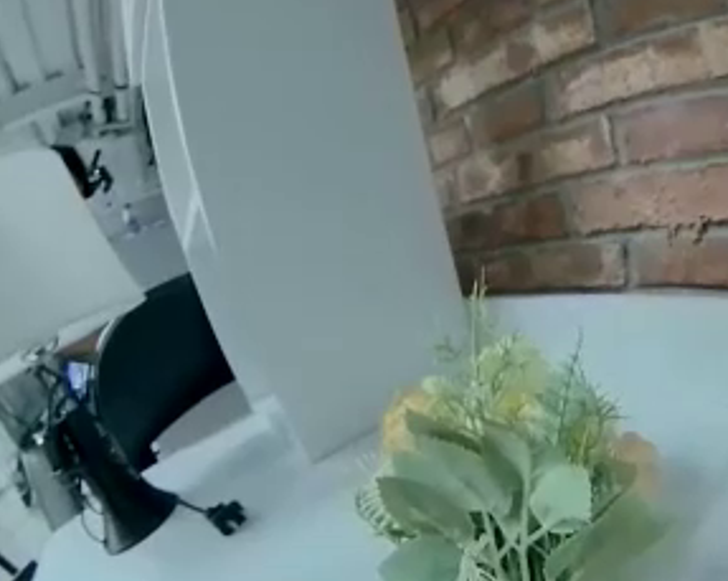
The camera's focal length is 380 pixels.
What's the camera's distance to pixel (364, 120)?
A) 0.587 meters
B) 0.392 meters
B
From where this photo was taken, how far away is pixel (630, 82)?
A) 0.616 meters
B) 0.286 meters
B
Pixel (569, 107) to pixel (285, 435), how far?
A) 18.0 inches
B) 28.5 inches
A
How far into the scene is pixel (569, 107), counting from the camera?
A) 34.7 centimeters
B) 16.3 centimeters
A
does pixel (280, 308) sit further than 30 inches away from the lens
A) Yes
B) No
B
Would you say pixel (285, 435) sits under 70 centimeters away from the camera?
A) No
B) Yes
B
